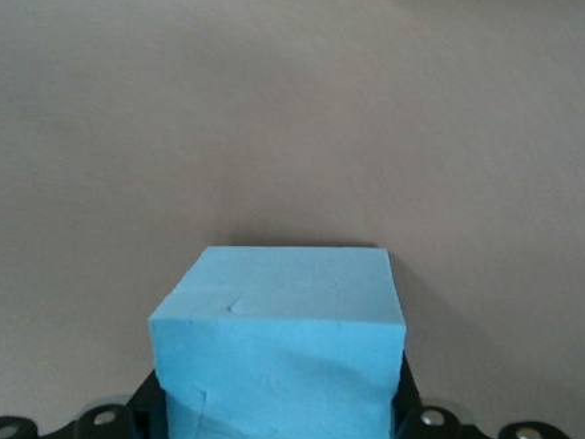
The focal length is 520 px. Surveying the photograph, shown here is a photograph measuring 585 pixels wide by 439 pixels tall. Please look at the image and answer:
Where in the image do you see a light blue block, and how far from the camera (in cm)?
(274, 307), 12.6 cm

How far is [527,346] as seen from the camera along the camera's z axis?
0.18m

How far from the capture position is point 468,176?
171mm

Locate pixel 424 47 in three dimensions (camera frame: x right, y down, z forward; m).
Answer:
(0.043, -0.056, 0.164)

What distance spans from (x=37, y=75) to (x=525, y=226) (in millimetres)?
176

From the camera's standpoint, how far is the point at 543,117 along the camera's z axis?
6.45 inches

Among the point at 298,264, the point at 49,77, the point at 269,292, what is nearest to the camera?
the point at 269,292

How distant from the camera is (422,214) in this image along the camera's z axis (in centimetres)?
17.5

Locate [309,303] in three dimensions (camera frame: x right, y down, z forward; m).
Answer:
(0.004, 0.021, 0.128)

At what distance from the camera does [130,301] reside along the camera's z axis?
0.639 ft

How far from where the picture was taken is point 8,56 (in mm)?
180

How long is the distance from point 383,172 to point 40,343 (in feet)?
0.47

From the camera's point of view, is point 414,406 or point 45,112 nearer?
point 414,406

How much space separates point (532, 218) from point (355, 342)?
0.09 meters

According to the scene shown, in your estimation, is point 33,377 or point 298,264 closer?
point 298,264

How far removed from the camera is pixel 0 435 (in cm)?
10.9

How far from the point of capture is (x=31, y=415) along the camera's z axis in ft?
0.69

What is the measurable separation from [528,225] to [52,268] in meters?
0.17
